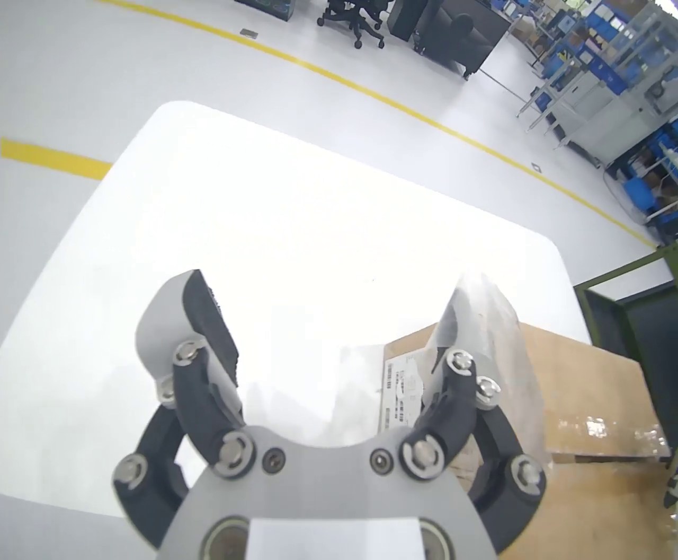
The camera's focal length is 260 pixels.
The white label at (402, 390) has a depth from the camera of 0.3 m.
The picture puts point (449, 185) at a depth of 1.8 m.
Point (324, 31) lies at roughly 2.1 m from the camera.
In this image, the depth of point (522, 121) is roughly 2.9 m.
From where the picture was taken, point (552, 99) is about 3.1 m away.
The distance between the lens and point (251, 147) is 0.5 m.
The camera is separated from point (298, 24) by 2.0 m.
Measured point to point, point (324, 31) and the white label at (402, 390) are 3.0 m apart.
